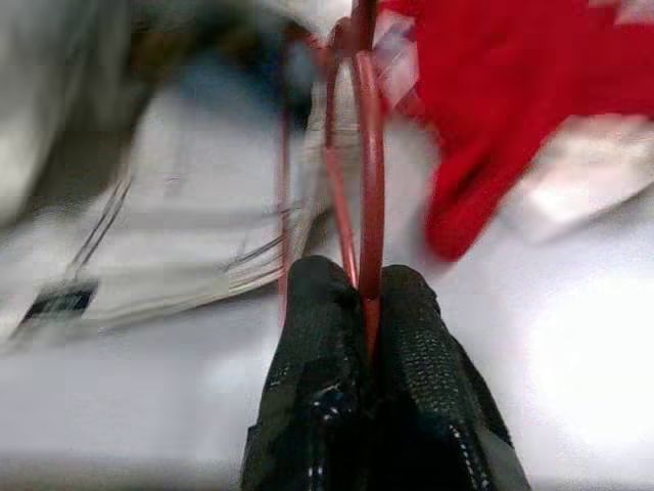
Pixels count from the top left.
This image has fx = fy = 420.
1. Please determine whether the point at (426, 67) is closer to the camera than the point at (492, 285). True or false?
False.
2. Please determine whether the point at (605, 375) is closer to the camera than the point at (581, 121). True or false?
True.
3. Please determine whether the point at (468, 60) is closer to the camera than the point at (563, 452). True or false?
False.
